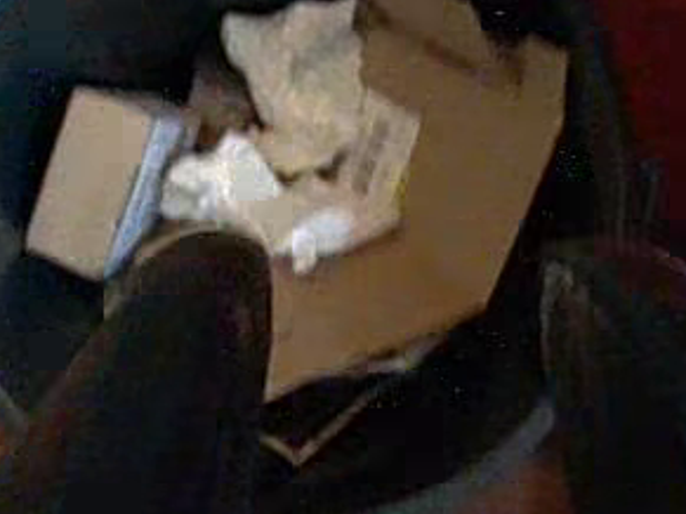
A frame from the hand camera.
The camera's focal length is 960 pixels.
* **the small box seen at column 95, row 185 depth value:** 44.2 cm
* **the surface at column 123, row 345 to the small box seen at column 95, row 185 dist:** 38.7 cm
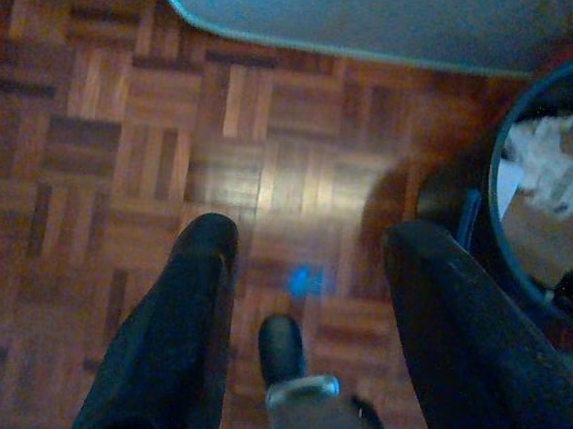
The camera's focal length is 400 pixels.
* **the bin seen at column 513, row 147 depth value:** 50.0 cm
* **the surface at column 341, row 278 to the bin seen at column 513, row 147 dist:** 31.1 cm
